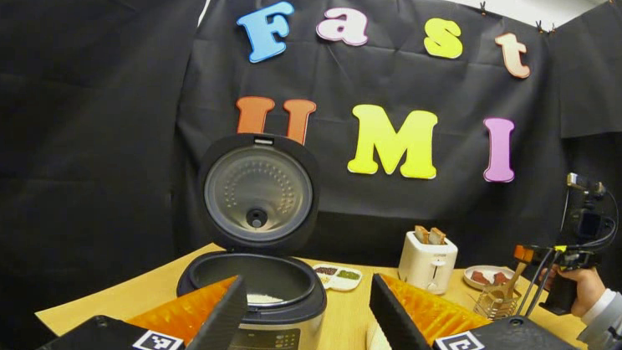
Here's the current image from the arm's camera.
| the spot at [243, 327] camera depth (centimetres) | 26.5 |
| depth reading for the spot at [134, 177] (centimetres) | 81.5 |
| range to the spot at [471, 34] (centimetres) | 90.2 |
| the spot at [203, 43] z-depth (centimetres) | 98.8 |
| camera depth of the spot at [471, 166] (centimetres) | 90.6 |
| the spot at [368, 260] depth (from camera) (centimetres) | 95.4 |
